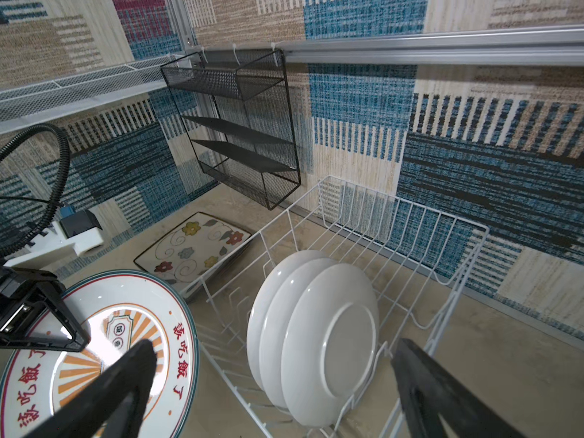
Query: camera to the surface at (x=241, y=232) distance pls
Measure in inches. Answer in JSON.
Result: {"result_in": 24.3}
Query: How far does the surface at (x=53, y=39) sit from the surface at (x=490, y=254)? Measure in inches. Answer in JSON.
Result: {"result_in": 38.7}
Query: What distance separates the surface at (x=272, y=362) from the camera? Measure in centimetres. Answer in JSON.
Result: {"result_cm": 28.7}
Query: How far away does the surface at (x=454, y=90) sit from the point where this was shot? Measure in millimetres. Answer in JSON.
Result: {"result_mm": 381}
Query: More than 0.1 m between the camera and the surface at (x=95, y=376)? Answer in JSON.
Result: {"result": true}
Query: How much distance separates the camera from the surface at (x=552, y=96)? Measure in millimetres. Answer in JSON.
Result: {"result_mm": 324}
